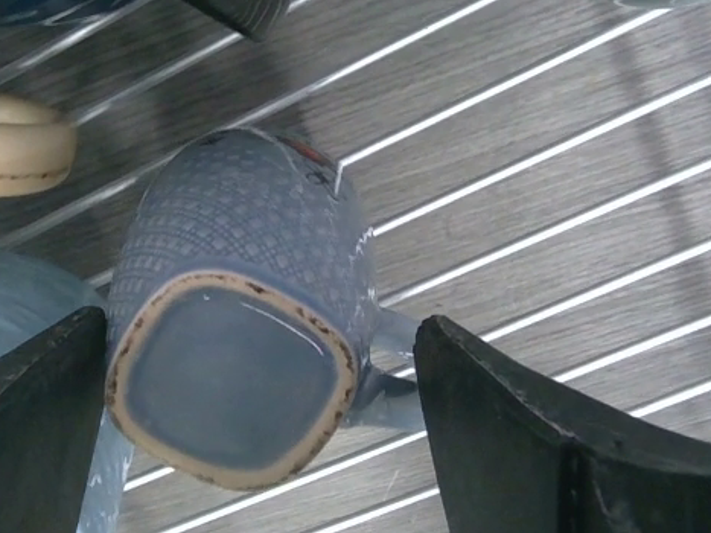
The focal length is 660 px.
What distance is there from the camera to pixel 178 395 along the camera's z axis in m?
0.117

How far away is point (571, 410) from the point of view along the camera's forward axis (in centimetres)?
9.2

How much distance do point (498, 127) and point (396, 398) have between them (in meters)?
0.128

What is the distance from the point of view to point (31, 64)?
21.7cm

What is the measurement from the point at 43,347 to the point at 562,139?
7.60 inches

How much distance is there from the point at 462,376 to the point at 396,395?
0.104 ft

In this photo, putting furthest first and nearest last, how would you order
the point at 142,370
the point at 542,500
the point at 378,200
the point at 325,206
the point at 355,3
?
the point at 378,200 > the point at 355,3 > the point at 325,206 > the point at 142,370 > the point at 542,500

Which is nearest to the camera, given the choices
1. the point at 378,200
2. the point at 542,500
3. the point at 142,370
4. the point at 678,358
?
the point at 542,500

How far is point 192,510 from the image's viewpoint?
0.282 meters

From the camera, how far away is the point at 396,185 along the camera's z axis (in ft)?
0.796

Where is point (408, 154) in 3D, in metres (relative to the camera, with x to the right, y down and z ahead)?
(0.018, -0.040, 0.239)

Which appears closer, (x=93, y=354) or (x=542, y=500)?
(x=542, y=500)

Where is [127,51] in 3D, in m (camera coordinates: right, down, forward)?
(-0.080, -0.075, 0.219)

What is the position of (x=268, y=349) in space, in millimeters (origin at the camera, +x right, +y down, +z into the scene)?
(-16, 15, 116)

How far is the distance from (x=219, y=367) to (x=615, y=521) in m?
0.069

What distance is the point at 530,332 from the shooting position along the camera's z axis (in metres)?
0.266

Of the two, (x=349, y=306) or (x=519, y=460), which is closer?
(x=519, y=460)

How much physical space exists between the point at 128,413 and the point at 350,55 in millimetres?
153

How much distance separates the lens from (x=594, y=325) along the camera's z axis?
0.875 ft

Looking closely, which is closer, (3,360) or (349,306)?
(3,360)

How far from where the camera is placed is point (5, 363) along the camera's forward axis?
10.0cm

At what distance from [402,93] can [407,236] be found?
0.172 feet

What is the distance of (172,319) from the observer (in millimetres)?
112
